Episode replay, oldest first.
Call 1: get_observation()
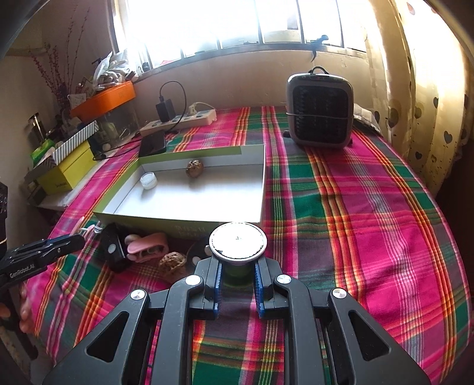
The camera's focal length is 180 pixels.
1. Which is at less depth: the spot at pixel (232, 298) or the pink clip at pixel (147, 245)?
the spot at pixel (232, 298)
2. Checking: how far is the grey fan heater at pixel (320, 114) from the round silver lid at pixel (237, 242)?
25.8 centimetres
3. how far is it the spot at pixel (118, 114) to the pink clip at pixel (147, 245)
60.9 centimetres
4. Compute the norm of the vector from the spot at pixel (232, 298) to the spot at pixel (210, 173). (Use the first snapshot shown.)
19.4 centimetres
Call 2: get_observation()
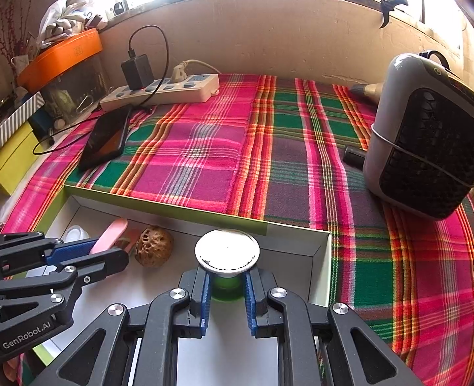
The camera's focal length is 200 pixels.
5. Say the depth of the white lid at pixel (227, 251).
10.4 centimetres
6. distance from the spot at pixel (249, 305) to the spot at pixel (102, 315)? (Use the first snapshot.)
16.5 centimetres
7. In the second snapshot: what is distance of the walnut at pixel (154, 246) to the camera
11.9 centimetres
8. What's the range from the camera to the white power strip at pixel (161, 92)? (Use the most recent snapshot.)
29.4 centimetres
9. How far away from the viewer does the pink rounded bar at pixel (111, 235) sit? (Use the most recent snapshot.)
12.4 centimetres
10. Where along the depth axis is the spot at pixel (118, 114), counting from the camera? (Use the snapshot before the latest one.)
52.4 centimetres
